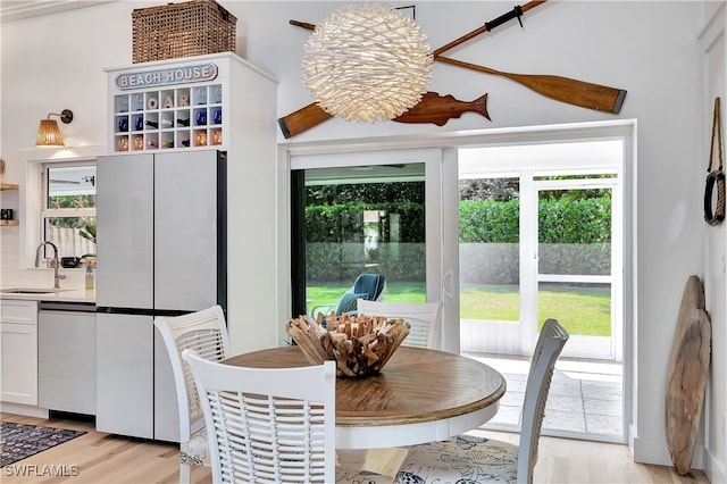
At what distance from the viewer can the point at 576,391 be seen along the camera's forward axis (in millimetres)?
4328

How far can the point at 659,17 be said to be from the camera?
301 centimetres

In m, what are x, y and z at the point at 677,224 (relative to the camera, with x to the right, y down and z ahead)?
(1.77, -0.10, 2.99)

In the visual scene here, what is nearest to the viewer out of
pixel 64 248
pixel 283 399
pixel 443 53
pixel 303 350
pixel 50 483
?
pixel 283 399

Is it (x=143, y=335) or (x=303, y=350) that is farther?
(x=143, y=335)

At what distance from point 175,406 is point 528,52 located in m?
3.07

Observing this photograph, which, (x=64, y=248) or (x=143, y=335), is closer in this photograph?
(x=143, y=335)

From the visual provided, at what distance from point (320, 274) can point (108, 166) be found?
1604 millimetres

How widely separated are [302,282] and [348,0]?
6.54ft

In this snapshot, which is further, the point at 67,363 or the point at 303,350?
the point at 67,363

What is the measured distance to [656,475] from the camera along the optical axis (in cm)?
290

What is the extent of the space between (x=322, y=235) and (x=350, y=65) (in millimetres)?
1995

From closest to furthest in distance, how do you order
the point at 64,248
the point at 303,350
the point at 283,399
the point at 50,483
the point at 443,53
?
the point at 283,399 → the point at 303,350 → the point at 50,483 → the point at 443,53 → the point at 64,248

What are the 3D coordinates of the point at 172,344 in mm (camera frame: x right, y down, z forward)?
(-795, 427, 2211)

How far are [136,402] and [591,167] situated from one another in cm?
432

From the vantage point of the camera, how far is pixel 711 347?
111 inches

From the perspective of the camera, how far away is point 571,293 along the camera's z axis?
527 cm

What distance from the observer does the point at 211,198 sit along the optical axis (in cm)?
326

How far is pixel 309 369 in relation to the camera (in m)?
1.36

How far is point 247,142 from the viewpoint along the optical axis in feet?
11.4

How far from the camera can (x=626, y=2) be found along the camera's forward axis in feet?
10.1

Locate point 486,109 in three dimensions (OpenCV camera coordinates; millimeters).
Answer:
(764, -821, 3303)

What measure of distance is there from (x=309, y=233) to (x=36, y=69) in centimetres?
279
